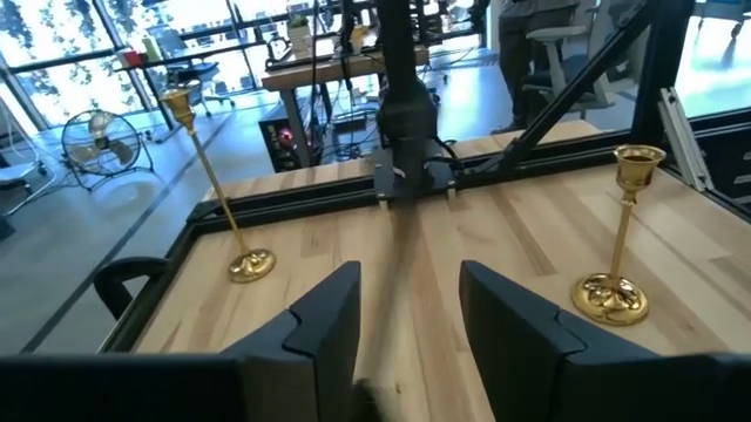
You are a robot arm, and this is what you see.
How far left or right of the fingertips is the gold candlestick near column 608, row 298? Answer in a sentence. To line the gripper up with the gold candlestick near column 608, row 298, it needs to move 22.0 centimetres to the right.
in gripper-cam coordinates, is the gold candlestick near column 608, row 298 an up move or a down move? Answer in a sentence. Going by the hand-eye camera, the hand must shift toward the gold candlestick near column 608, row 298 down.
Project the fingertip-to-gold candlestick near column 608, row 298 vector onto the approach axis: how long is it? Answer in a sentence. Looking down the gripper's axis, the fingertips are behind the gold candlestick near column 608, row 298 by 23.1 centimetres.
